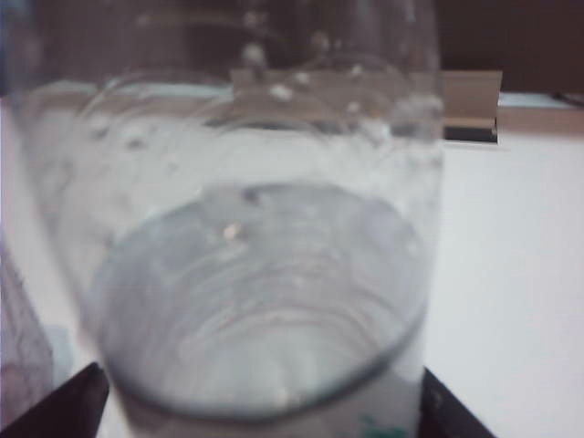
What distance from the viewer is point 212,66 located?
1.491 feet

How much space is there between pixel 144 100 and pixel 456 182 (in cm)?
32.6

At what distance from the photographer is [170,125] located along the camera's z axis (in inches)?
16.72

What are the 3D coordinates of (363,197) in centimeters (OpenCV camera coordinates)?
(5.6, -1.7, 35.1)

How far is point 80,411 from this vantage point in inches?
3.30

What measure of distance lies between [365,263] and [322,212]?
0.069 meters

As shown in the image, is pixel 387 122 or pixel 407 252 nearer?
pixel 407 252

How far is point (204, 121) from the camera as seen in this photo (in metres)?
0.430

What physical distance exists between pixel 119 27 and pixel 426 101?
0.364 meters

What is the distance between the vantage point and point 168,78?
45.0 cm

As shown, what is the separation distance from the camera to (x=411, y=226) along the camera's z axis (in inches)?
12.48

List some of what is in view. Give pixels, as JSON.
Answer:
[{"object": "bottle", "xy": [256, 256]}]

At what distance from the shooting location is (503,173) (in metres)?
0.387

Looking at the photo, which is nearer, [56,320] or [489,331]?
[489,331]

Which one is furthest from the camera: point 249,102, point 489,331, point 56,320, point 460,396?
point 249,102

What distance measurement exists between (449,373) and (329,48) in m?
0.384

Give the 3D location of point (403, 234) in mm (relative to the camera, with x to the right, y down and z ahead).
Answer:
(79, 12, 309)

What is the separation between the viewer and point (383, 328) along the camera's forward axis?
232 millimetres
